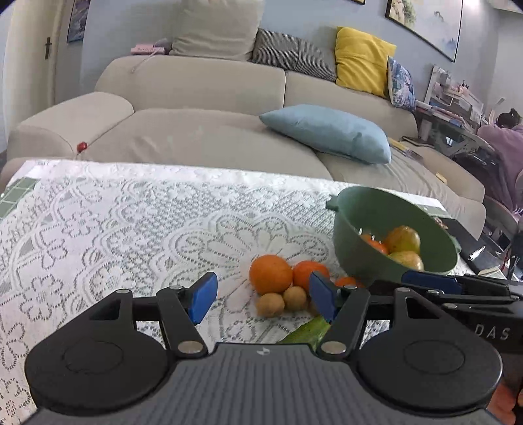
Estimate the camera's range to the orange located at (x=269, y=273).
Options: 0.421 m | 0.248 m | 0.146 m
0.248 m
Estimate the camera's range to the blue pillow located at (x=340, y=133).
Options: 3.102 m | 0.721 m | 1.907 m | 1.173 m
0.721 m
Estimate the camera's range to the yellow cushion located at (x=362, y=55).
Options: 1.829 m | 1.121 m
1.121 m
